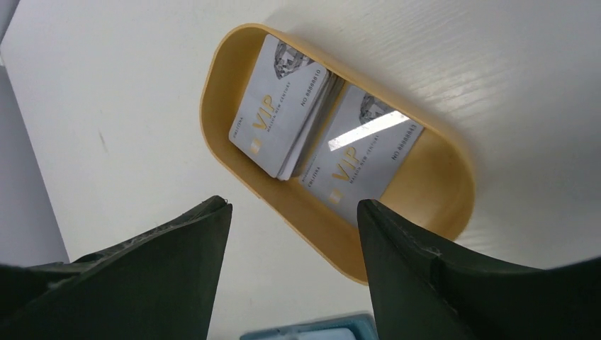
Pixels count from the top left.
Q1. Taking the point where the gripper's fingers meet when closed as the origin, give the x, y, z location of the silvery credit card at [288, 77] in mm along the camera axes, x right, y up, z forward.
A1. (-4, 79, 55)

